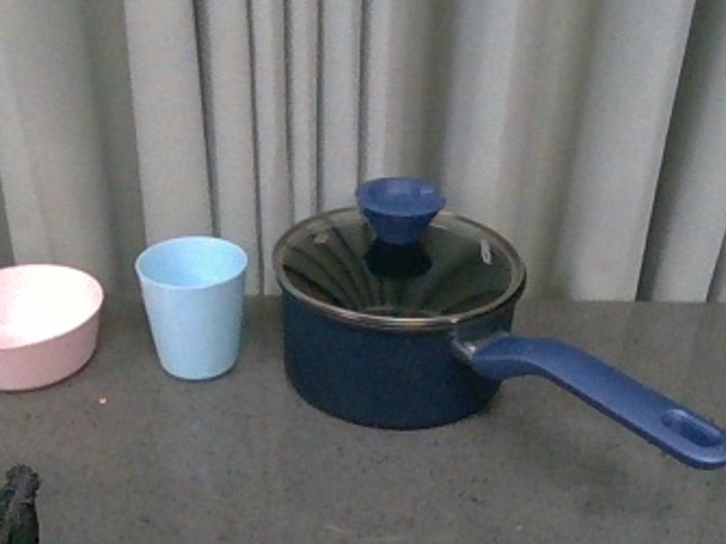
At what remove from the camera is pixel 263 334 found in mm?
663

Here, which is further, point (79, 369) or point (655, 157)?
point (655, 157)

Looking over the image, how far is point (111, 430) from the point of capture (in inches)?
21.49

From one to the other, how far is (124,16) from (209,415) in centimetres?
28.8

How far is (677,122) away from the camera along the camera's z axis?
686 millimetres

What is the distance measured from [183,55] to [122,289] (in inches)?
8.87

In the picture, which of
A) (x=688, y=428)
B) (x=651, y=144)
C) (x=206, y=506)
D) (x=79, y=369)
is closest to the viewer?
(x=688, y=428)

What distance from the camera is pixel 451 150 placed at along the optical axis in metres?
0.691

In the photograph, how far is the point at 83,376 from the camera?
603 millimetres

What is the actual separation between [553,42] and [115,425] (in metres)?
0.420

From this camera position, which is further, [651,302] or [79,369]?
[651,302]

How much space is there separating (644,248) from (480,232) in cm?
19.1

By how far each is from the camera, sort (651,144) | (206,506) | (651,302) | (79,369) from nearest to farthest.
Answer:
1. (206,506)
2. (79,369)
3. (651,144)
4. (651,302)

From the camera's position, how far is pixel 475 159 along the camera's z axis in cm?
67.7

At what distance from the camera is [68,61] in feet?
2.046

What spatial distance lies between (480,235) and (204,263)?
0.202 m

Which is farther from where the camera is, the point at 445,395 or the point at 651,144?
the point at 651,144

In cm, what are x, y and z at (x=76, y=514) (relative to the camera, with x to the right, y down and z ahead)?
(-16.2, 13.7, 47.3)

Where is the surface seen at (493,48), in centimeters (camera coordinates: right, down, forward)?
(9.2, -15.9, 63.1)

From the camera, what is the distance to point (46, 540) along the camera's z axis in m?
0.453

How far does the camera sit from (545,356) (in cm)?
48.3

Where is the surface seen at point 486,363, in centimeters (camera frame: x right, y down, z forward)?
(7.2, 5.4, 50.9)

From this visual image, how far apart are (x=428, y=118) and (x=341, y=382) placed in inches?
9.41
